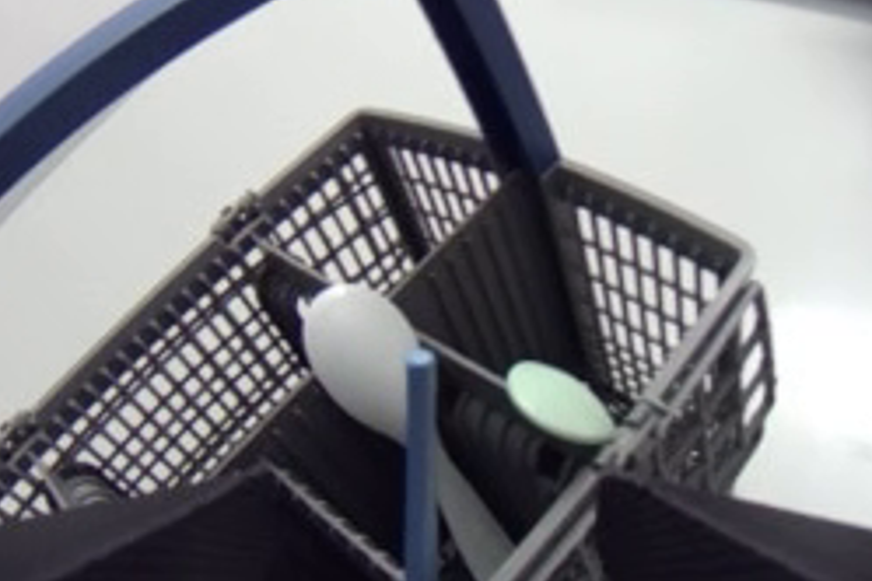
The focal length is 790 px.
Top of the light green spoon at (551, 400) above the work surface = 136 mm
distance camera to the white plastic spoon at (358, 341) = 193 mm
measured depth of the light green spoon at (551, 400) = 154 mm
